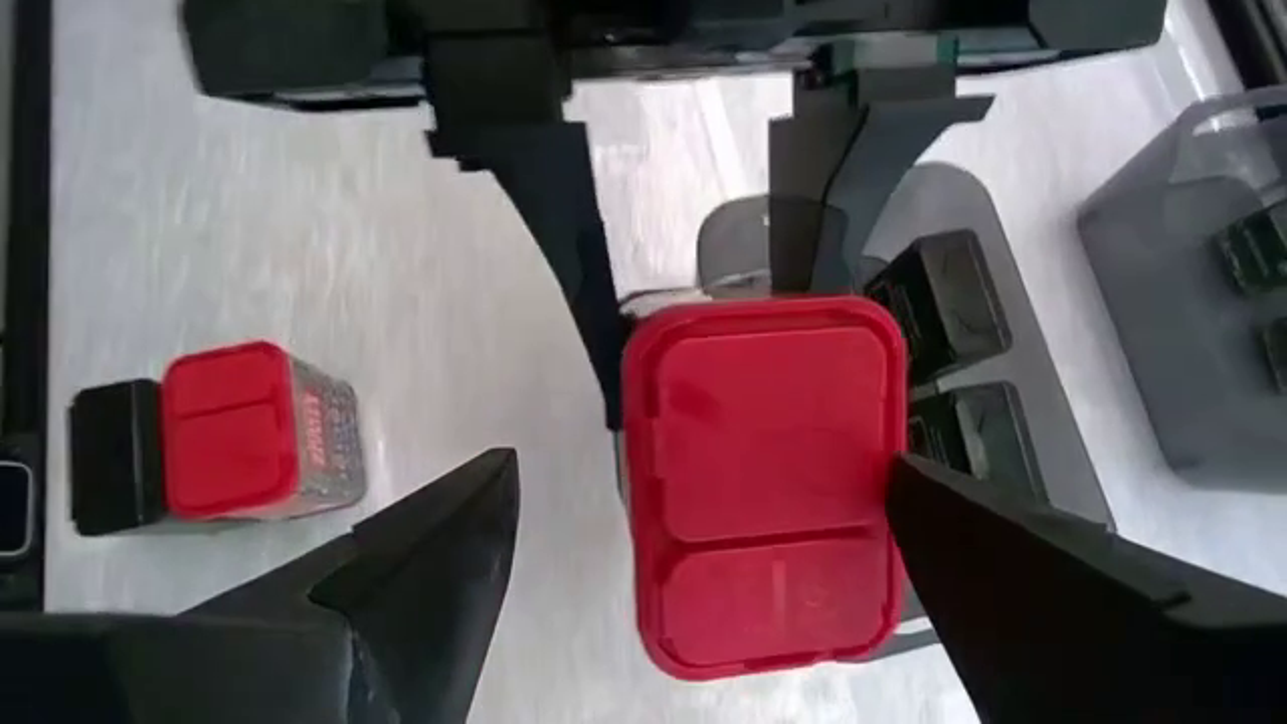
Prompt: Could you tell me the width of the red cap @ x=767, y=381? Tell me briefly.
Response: To grasp the red cap @ x=767, y=381, the gripper must open about 4 cm.

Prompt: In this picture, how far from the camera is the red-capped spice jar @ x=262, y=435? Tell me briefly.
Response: The red-capped spice jar @ x=262, y=435 appears at a camera distance of 25 cm.

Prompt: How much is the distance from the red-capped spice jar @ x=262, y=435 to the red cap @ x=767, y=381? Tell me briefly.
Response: The estimated distance from the red cap @ x=767, y=381 to the red-capped spice jar @ x=262, y=435 is 23 cm.

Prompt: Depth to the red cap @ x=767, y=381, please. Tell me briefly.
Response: From the viewpoint of this photo, the red cap @ x=767, y=381 is 10 cm away.

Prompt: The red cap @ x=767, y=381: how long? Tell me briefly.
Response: The estimate for the length of the red cap @ x=767, y=381 is 6 cm.

